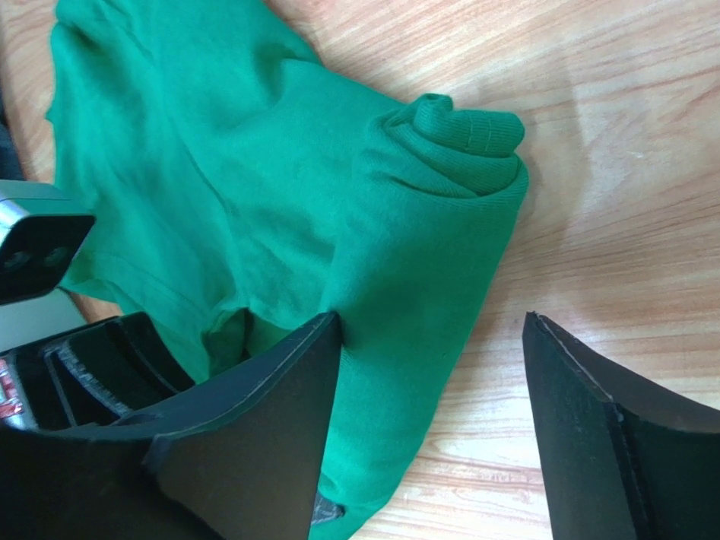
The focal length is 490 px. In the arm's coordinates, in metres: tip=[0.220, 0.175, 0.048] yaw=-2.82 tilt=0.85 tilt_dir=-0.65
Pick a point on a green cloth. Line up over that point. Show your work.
Green cloth: pixel (297, 198)
Going straight down, the gripper lands at: (441, 322)
Offset right in the picture ≈ -0.082 m
Offset up in the picture ≈ 0.036 m
Picture right, in the arm's axes = (cos(yaw), sin(yaw)) = (cos(-2.82), sin(-2.82)) = (-0.949, -0.316)
Picture up, in the arm's axes = (-sin(yaw), cos(yaw)) = (0.316, -0.949)
Move = offset right · picture right + offset up · picture up = -0.082 · (-0.949, -0.316) + 0.036 · (0.316, -0.949) = (0.089, -0.008) m
Target = tip + move = (0.220, 0.175) + (0.089, -0.008) = (0.309, 0.167) m
Distance to move = √(0.089² + (-0.008)²) = 0.089 m
Lined up to begin with (within 0.02 m)? 0.089 ≥ 0.02, so no
